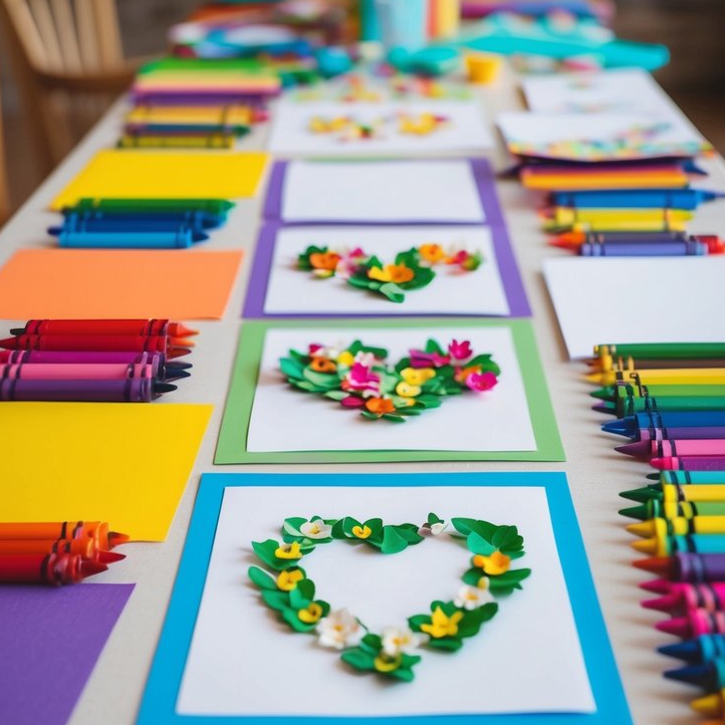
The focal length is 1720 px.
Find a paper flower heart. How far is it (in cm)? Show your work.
Pixel: (388, 540)
Edges: (257, 588), (519, 586)
Size in the image = sqrt((519 - 257)^2 + (588 - 586)^2) = 262 px
True size: about 15.6 cm
Distance = focal length * true size / size in the image = 1720 * 15.6 / 262 = 102.4 cm
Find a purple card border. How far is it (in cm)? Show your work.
Pixel: (267, 260)
Edges: (250, 279), (521, 279)
Size in the image = 521 - 250 = 271 px
True size: about 22.4 cm
Distance = focal length * true size / size in the image = 1720 * 22.4 / 271 = 142.2 cm
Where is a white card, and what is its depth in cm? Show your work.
Pixel: (383, 598)
Edges: (198, 615), (572, 612)
Size in the image = sqrt((572 - 198)^2 + (615 - 612)^2) = 374 px
True size: about 21.8 cm
Distance = focal length * true size / size in the image = 1720 * 21.8 / 374 = 100.3 cm
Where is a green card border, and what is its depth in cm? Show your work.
Pixel: (388, 456)
Edges: (228, 395), (550, 397)
Size in the image = sqrt((550 - 228)^2 + (397 - 395)^2) = 322 px
True size: about 22.9 cm
Distance = focal length * true size / size in the image = 1720 * 22.9 / 322 = 122.3 cm
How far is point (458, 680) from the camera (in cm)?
97.0
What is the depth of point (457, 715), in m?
0.949
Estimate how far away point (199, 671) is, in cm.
97.7
